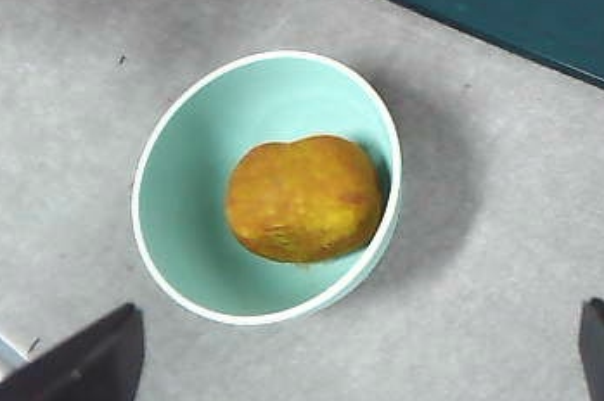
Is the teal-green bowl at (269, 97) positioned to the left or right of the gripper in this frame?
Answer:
left
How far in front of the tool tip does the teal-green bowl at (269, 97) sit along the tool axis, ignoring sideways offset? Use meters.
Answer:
0.24
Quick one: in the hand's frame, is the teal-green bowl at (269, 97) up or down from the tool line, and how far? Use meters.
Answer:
down by 0.04
